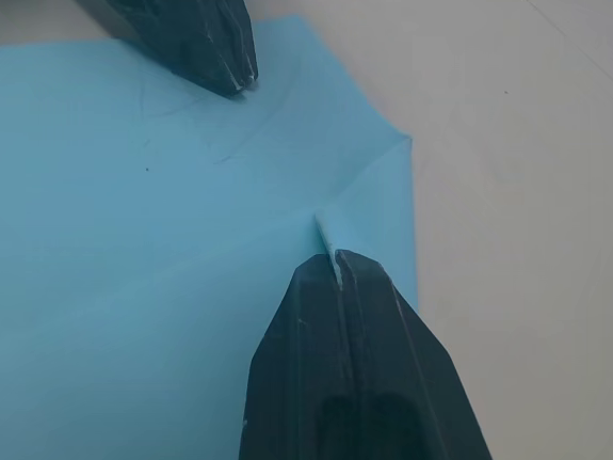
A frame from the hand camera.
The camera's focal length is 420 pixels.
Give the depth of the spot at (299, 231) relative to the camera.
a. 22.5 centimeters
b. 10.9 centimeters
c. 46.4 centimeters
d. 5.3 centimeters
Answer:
b
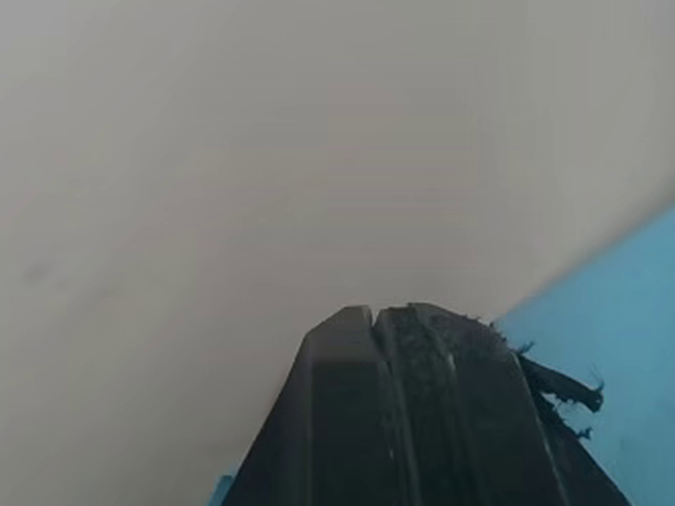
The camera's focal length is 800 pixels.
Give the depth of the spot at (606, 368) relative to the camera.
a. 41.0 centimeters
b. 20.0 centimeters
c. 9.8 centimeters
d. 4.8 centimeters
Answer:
c
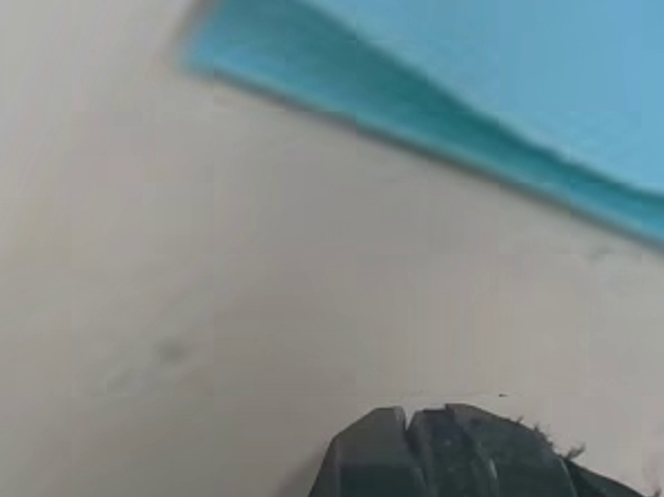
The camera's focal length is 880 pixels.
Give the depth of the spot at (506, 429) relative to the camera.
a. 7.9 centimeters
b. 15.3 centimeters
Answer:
a
